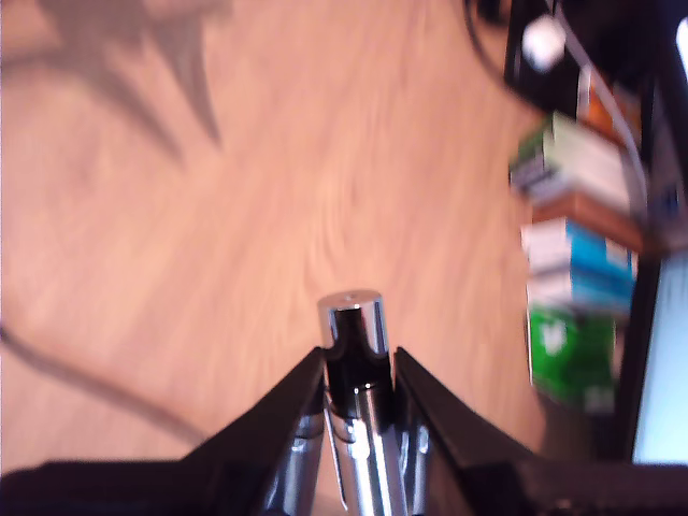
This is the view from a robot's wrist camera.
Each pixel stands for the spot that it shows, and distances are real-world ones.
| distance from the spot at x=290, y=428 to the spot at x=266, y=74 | 0.38 metres |
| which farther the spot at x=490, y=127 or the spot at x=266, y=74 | the spot at x=490, y=127 |
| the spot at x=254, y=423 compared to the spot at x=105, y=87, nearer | the spot at x=254, y=423 |
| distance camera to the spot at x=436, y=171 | 0.48 metres |
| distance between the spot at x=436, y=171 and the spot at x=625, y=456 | 0.29 metres |
